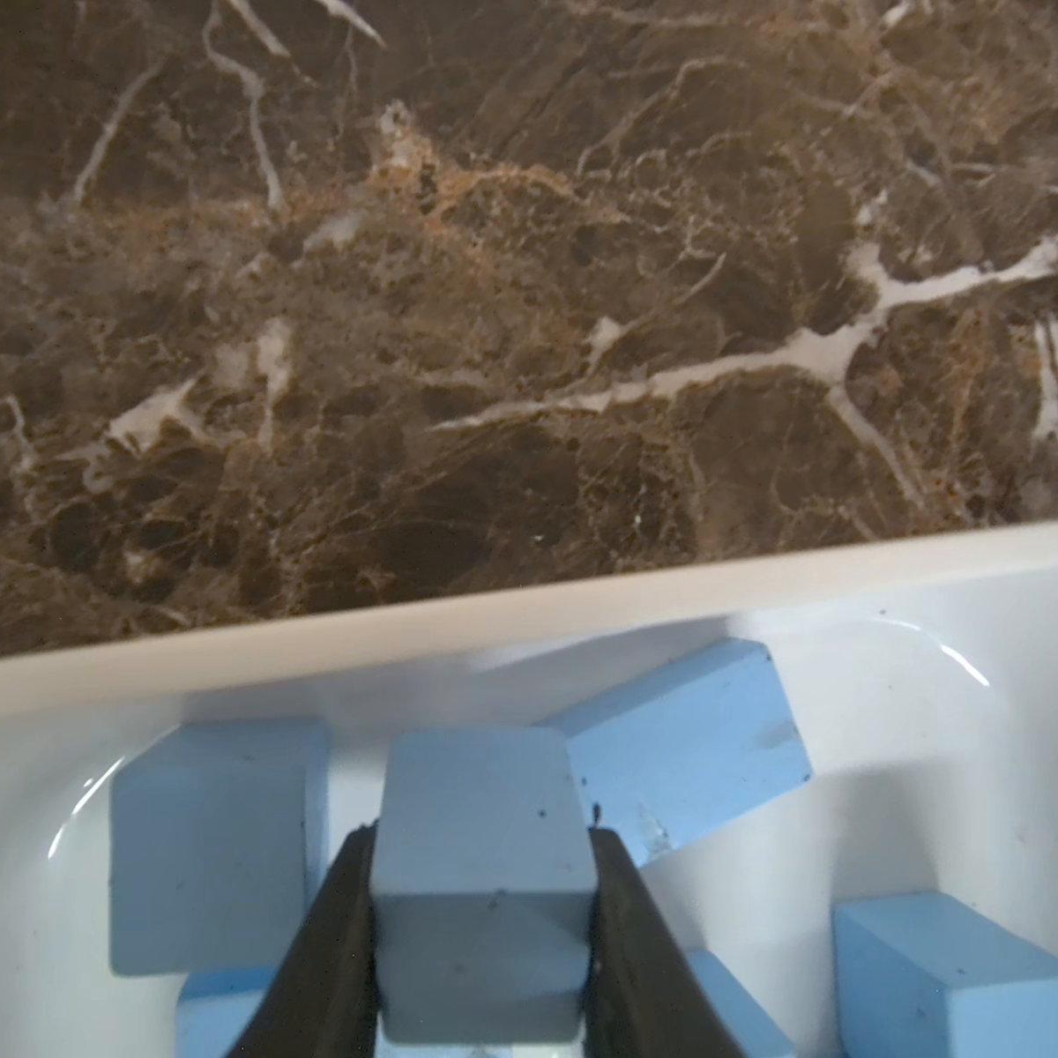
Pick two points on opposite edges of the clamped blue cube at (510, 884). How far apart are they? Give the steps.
Actual span ≈ 3.0 cm
Opposite edges: (370, 888), (594, 883)
Span in pixels = √((594 - 370)² + (888 - 883)²) = 224 px
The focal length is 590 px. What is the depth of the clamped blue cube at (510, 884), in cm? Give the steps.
Distance = focal length × actual span / span in pixels = 590 × 3.0 / 224 = 7.9 cm
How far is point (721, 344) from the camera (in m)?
0.147
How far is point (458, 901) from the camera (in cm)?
7.9
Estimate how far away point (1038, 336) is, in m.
0.160
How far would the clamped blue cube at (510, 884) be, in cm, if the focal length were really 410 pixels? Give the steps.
Distance = focal length × actual span / span in pixels = 410 × 3.0 / 224 = 5.5 cm
